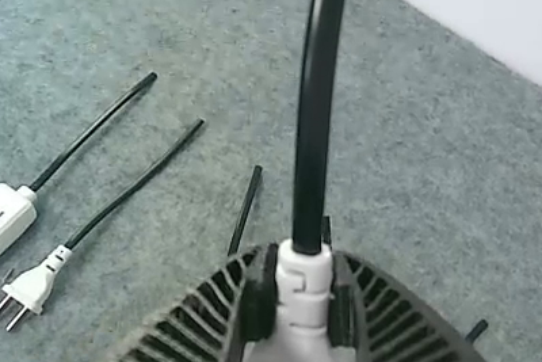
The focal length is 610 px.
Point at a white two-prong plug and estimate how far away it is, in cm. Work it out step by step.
Location: (29, 290)
Opposite edges: (16, 278), (48, 295)
Apparent span = √((48 - 16)² + (295 - 278)²) = 36 px
Real span ≈ 2.2 cm
Distance from the camera = focal length × real span / apparent span = 610 × 2.2 / 36 = 37.3 cm
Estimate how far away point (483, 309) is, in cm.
40.1
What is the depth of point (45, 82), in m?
0.45
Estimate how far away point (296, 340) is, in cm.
13.1
